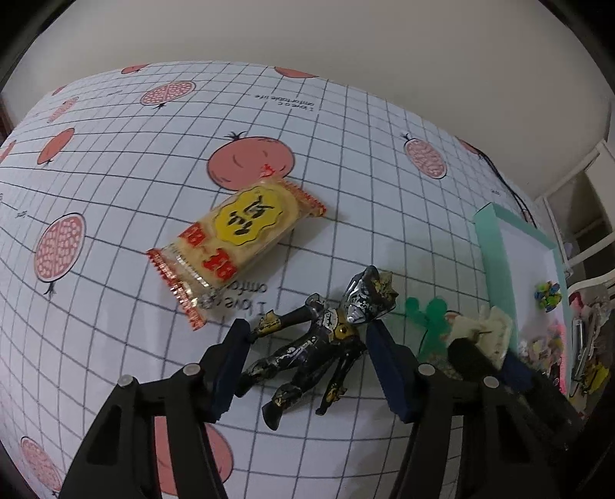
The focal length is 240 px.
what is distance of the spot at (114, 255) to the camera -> 12.1 cm
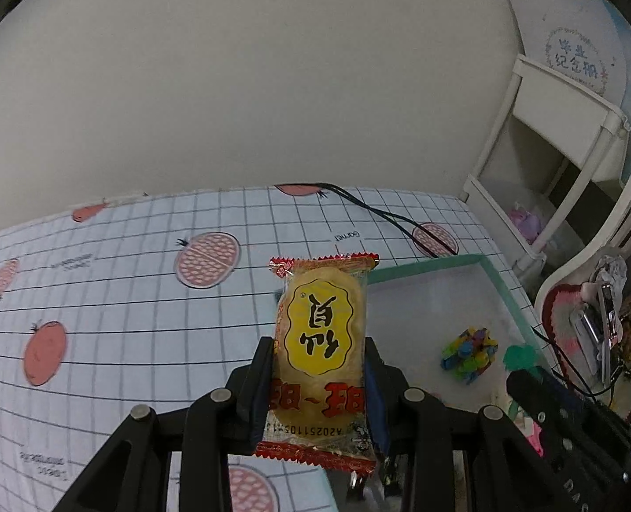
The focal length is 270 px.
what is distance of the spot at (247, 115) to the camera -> 31.9 cm
